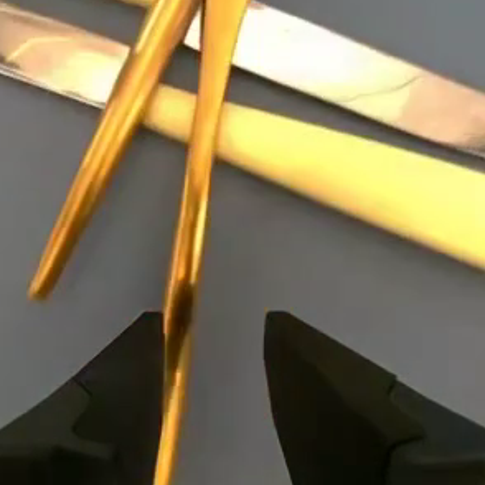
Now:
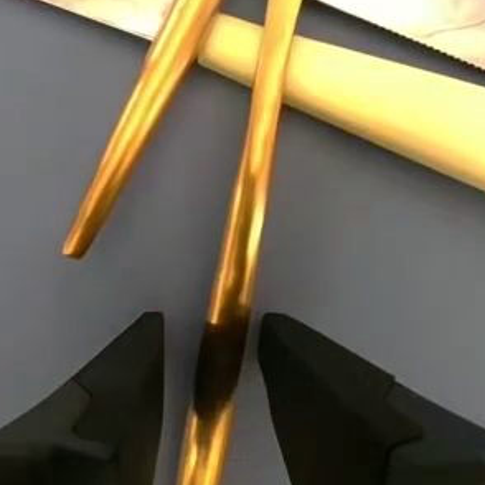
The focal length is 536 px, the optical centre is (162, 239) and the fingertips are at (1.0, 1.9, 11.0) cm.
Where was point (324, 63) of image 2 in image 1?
[251, 126]
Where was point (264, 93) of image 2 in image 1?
[200, 142]
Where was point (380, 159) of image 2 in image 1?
[303, 208]
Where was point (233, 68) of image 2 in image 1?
[172, 128]
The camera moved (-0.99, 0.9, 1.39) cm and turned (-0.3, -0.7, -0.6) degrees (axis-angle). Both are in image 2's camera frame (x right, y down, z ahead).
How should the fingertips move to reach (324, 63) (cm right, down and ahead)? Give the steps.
In image 1: (251, 126)
Lens distortion: small
Without the rotation = (251, 126) rotated by (0.3, 0.7, 0.6) degrees = (259, 124)
Parallax in x = 259 − 324 = -65 px
Pixels from centre = 259 − 162 = 97 px
Depth = (focal length × move right − pixels from centre × move ahead) / parallax = (536 × (-0.99) − 97 × 1.39) / (-65) = (-530.64 − 134.83) / (-65) = -665.47 / (-65) = 10.2 cm
Right of the camera = (x − centre x) × depth / focal length = (324 − 162) × 10.2 / 536 = 3.1 cm
Down from the camera = (y − centre y) × depth / focal length = (63 − 239) × 10.2 / 536 = -3.3 cm
Offset = (right, down, depth) − fingertips = (3.1, -3.3, 10.2) − (1.0, 1.9, 11.0) = (2.1, -5.2, -0.8) cm
Between the fingers? no
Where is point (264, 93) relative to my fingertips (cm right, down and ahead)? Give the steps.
In image 1: (200, 142)
Lens distortion: small
Without the rotation = (200, 142) rotated by (0.3, 0.7, 0.6) degrees = (208, 139)
Parallax in x = 208 − 264 = -56 px
Pixels from centre = 208 − 162 = 46 px
Depth = (focal length × move right − pixels from centre × move ahead) / parallax = (536 × (-0.99) − 46 × 1.39) / (-56) = (-530.64 − 63.94) / (-56) = -594.58 / (-56) = 10.6 cm
Right of the camera = (x − centre x) × depth / focal length = (264 − 162) × 10.6 / 536 = 2.0 cm
Down from the camera = (y − centre y) × depth / focal length = (93 − 239) × 10.6 / 536 = -2.9 cm
Offset = (right, down, depth) − fingertips = (2.0, -2.9, 10.6) − (1.0, 1.9, 11.0) = (1.0, -4.8, -0.4) cm
Between the fingers? no
